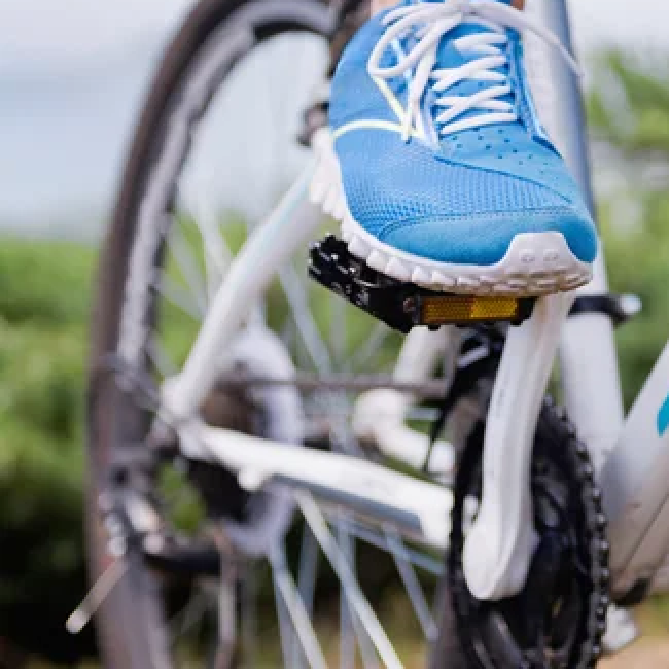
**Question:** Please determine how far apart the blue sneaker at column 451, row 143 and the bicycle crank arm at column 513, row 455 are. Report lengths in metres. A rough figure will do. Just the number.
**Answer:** 0.2

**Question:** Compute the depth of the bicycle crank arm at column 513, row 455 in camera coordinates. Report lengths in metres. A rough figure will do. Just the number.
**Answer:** 1.4

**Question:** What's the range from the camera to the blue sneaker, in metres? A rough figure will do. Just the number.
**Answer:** 1.2

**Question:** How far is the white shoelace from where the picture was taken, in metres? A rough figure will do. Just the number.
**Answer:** 1.3

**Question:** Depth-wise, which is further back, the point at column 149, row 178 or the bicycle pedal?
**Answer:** point at column 149, row 178

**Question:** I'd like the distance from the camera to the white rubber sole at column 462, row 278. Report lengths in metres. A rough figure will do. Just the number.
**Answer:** 1.2

